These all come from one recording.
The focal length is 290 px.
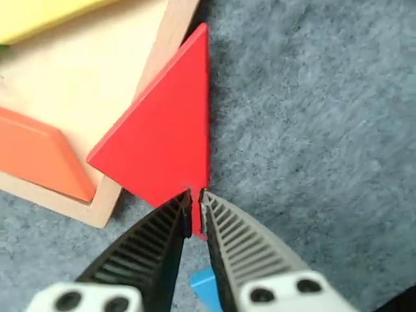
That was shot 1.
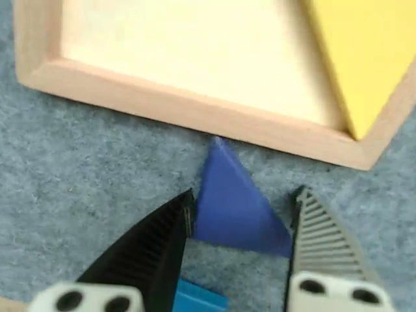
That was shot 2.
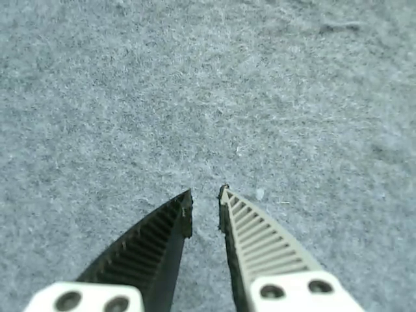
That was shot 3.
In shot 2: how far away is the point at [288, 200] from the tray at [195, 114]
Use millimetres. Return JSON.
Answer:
{"result_mm": 51}
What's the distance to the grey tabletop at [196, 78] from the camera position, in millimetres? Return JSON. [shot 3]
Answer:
{"result_mm": 160}
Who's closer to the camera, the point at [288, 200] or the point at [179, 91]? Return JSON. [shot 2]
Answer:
{"result": "point at [179, 91]"}
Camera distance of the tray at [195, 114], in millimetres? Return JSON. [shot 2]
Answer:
{"result_mm": 91}
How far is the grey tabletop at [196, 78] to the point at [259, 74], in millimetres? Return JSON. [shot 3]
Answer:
{"result_mm": 34}
